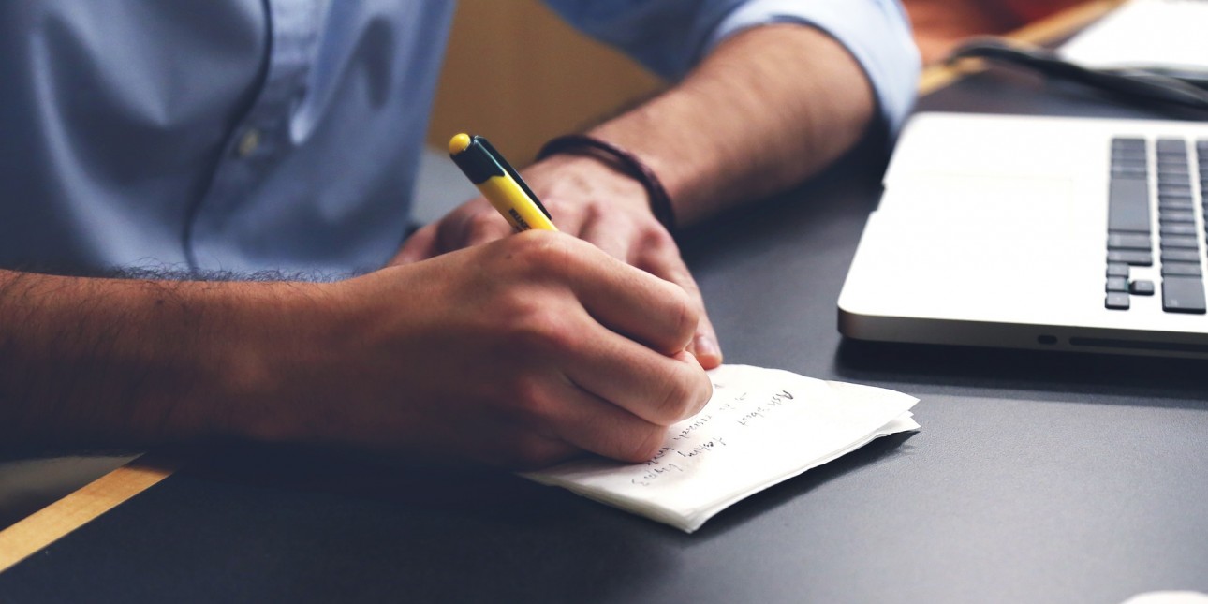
Measured across, the yellow pen at (499,183) comes to 1.2 cm.
Of the black bracelet and the white notepad, the more remote from the camera is the black bracelet.
